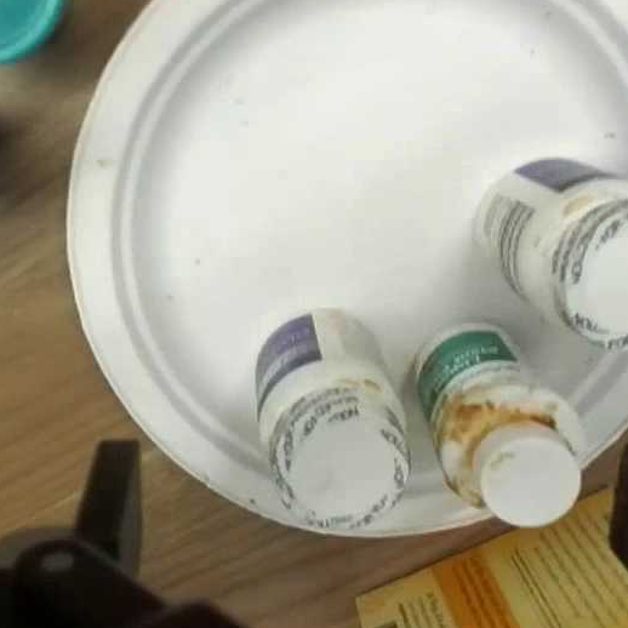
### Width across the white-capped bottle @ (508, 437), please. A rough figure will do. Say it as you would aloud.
Four centimetres.

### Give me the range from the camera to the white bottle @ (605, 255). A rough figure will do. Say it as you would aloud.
Twenty-three centimetres.

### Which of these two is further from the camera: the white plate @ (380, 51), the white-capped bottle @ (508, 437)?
The white plate.

